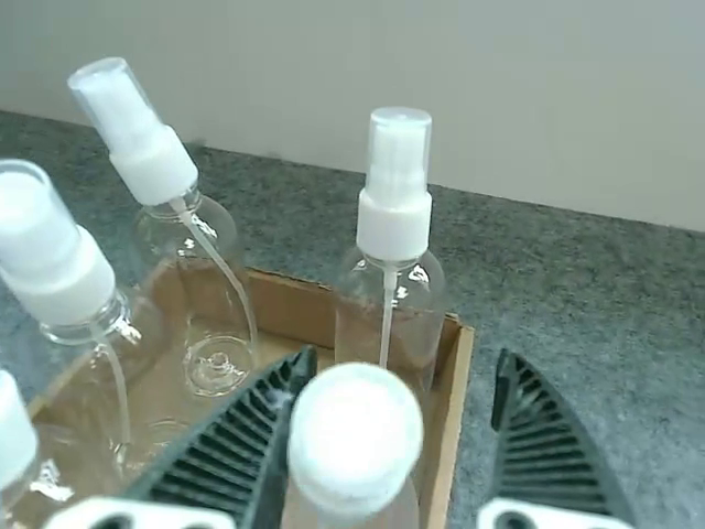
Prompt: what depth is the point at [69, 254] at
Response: approximately 119 mm

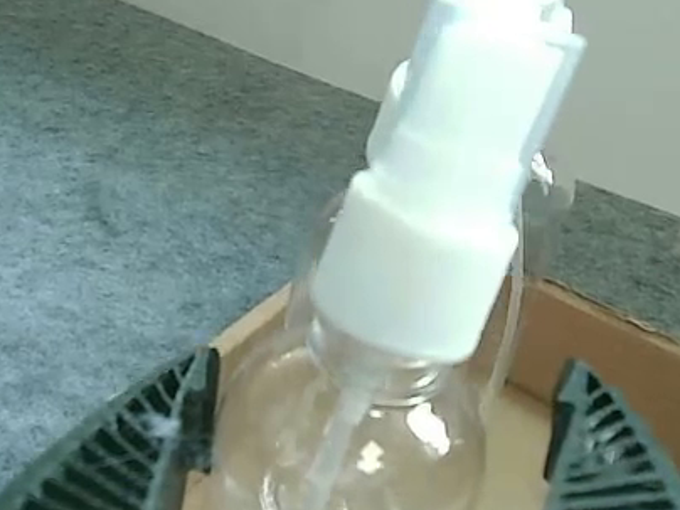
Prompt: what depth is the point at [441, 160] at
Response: approximately 91 mm

